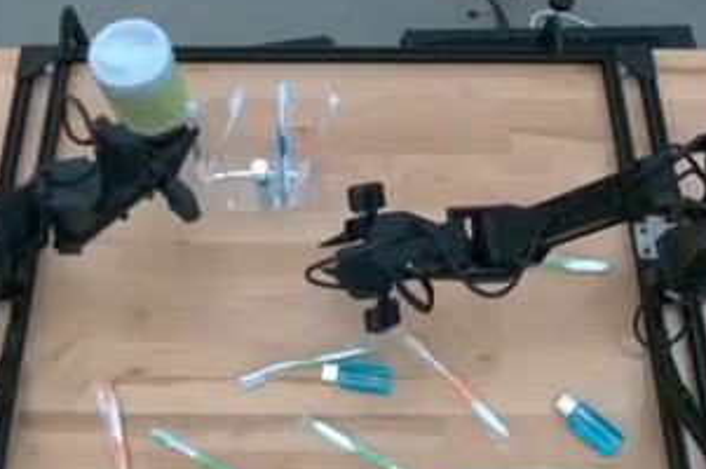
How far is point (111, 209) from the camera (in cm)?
88.1
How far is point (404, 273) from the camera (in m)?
0.85
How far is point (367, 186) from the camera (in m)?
0.88
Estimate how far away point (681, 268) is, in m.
0.89
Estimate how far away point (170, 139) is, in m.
0.94
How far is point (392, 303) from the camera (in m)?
0.91
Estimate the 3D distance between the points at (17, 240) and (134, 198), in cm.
13.9
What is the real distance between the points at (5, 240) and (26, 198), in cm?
5.5
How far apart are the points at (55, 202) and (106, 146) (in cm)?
10.2
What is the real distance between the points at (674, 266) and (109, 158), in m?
0.68
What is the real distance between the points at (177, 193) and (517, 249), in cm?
38.8
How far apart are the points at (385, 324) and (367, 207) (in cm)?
14.4
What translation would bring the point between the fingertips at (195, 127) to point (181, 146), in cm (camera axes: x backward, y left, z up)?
3.0, 1.2, -2.5
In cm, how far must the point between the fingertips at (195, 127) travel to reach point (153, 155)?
6.5
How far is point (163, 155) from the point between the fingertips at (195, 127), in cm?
7.6
